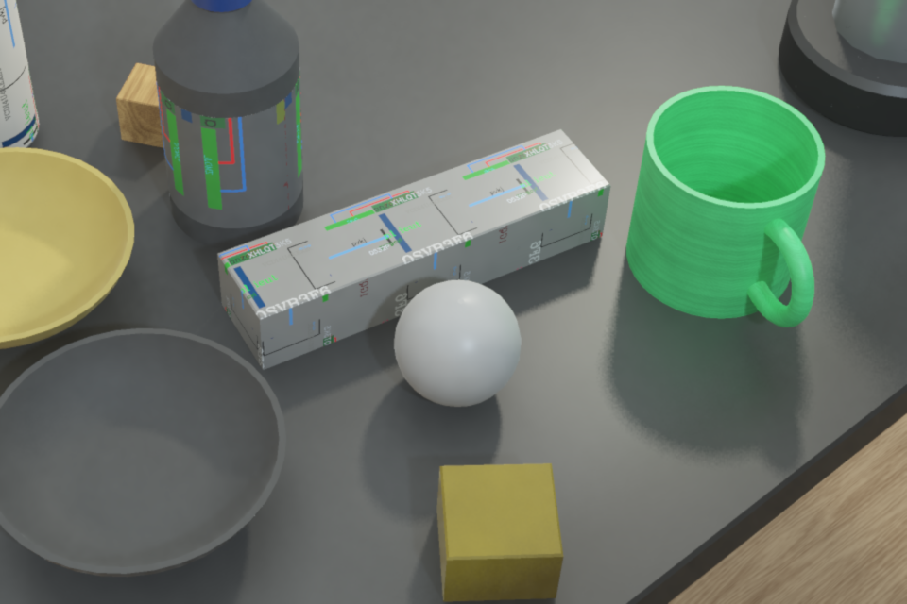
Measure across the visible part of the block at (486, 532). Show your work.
True size ≈ 4.9 cm
Endpoints: (438, 534), (559, 530)
Size in pixels = √((559 - 438)² + (534 - 530)²) = 121 px
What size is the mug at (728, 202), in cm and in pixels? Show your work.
True size ≈ 11.1 cm
Endpoints: (714, 317), (743, 88)
Size in pixels = √((743 - 714)² + (317 - 88)²) = 231 px
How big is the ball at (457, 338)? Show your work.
True size ≈ 5.5 cm
Endpoints: (453, 406), (462, 281)
Size in pixels = √((462 - 453)² + (406 - 281)²) = 125 px
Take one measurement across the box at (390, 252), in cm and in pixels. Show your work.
True size ≈ 19.1 cm
Endpoints: (229, 316), (597, 171)
Size in pixels = √((597 - 229)² + (316 - 171)²) = 396 px
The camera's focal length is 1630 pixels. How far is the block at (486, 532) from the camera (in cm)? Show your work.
Distance from the camera = focal length × true size / size in pixels = 1630 × 4.9 / 121 = 66.0 cm
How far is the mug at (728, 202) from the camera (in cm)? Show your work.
Distance from the camera = focal length × true size / size in pixels = 1630 × 11.1 / 231 = 78.3 cm
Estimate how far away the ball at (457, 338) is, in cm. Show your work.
Distance from the camera = focal length × true size / size in pixels = 1630 × 5.5 / 125 = 71.7 cm
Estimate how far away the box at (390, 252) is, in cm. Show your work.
Distance from the camera = focal length × true size / size in pixels = 1630 × 19.1 / 396 = 78.6 cm
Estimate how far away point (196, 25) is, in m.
0.720
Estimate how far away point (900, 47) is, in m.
0.858
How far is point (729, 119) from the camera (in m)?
0.795
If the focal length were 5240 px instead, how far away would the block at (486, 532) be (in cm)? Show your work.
Distance from the camera = focal length × true size / size in pixels = 5240 × 4.9 / 121 = 212.2 cm
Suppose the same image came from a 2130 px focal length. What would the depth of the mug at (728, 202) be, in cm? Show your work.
Distance from the camera = focal length × true size / size in pixels = 2130 × 11.1 / 231 = 102.4 cm
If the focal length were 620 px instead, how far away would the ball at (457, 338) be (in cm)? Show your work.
Distance from the camera = focal length × true size / size in pixels = 620 × 5.5 / 125 = 27.3 cm
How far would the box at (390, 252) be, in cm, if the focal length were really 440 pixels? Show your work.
Distance from the camera = focal length × true size / size in pixels = 440 × 19.1 / 396 = 21.2 cm
